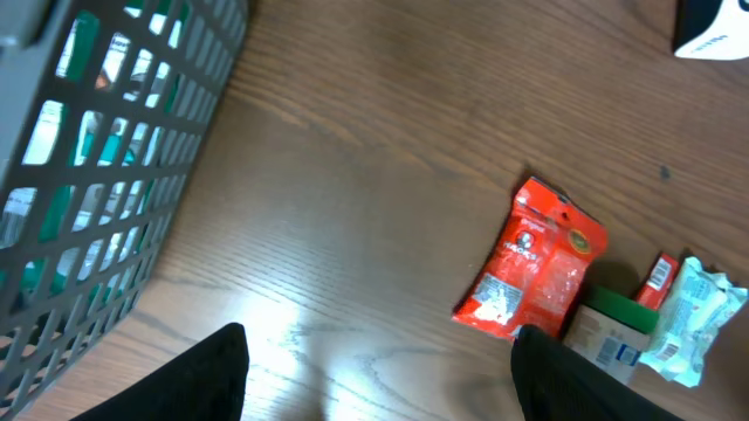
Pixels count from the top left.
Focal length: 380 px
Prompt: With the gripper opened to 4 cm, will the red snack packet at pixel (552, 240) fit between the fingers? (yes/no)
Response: No.

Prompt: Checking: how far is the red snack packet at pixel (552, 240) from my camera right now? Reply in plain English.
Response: 37.9 cm.

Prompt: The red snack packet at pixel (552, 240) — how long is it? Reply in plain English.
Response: I'd guess 16.0 cm.

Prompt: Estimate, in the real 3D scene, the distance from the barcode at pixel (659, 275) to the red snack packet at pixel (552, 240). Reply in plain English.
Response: Roughly 15.2 cm.

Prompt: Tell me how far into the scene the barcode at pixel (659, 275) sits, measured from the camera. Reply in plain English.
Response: About 42.1 cm from the camera.

